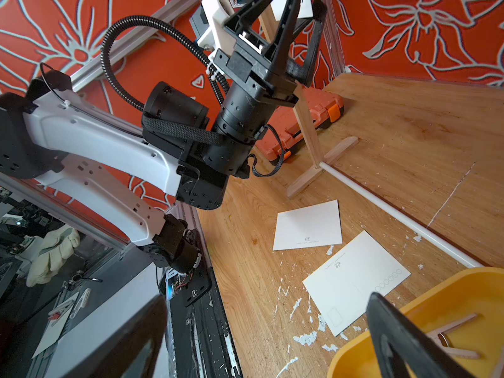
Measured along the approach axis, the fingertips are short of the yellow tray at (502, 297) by 4.0 inches.
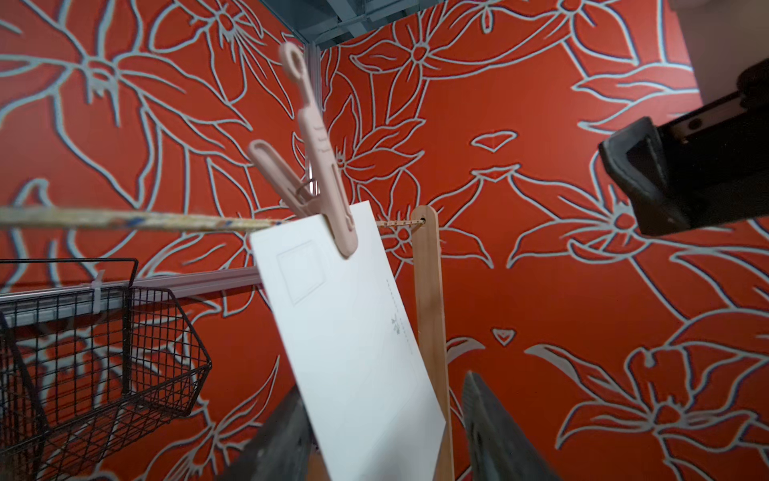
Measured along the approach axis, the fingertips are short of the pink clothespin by 1.0 inches.
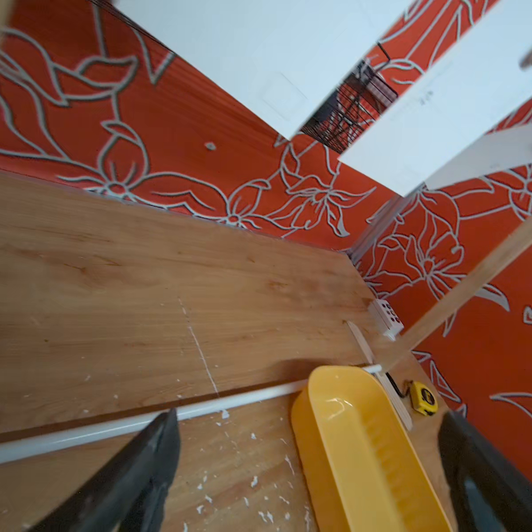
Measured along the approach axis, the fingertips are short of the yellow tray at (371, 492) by 6.6 inches.
